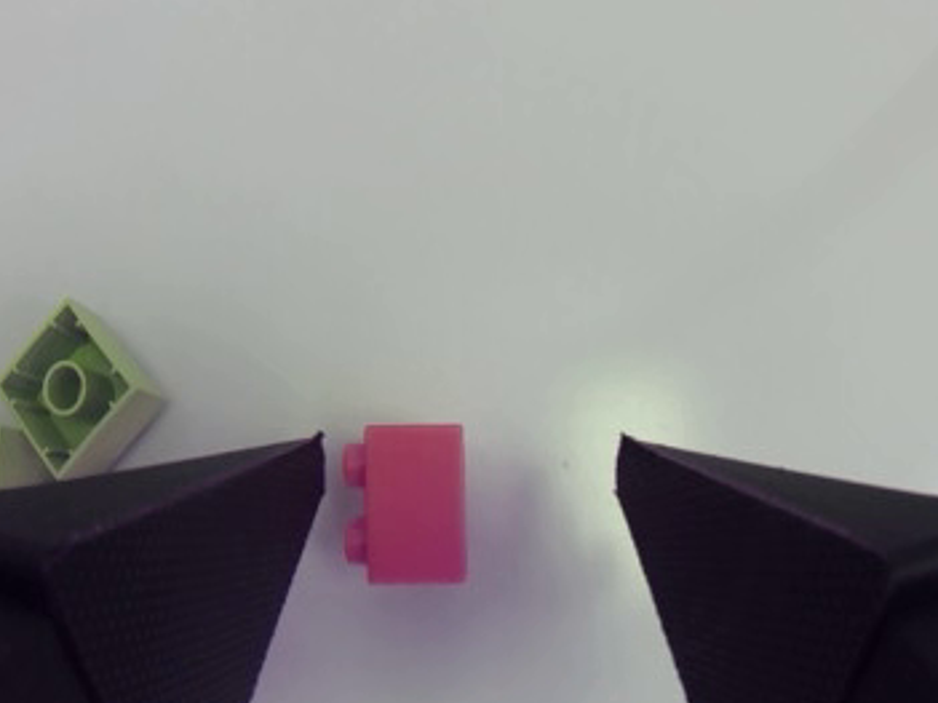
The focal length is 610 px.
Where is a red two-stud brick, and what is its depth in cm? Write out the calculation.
Position in the image: (415, 503)
Edges: (360, 506), (464, 503)
Size in the image = √((464 - 360)² + (506 - 503)²) = 104 px
Physical size ≈ 2.0 cm
Depth = focal length × physical size / size in the image = 610 × 2.0 / 104 = 11.7 cm
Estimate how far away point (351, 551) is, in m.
0.11
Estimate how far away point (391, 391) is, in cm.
14.6
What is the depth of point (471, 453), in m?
0.14
